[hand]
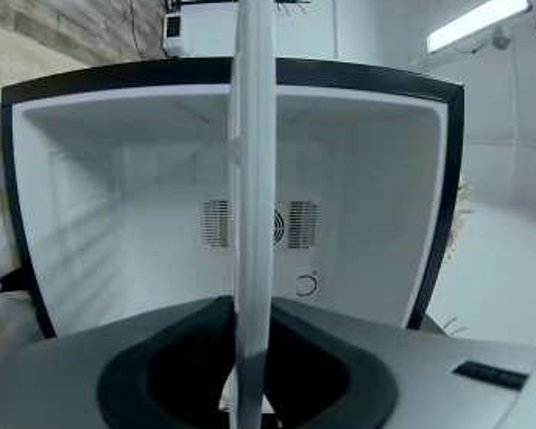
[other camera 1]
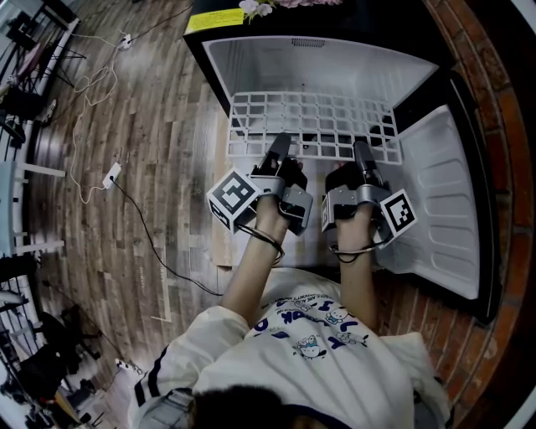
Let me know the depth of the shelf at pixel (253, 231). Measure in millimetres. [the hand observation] 79mm
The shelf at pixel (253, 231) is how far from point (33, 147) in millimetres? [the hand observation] 238mm
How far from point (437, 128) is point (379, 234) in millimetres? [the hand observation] 132mm
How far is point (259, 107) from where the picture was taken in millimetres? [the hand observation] 70mm
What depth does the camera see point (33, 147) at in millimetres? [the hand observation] 155mm
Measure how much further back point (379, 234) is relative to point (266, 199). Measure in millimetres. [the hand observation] 188mm
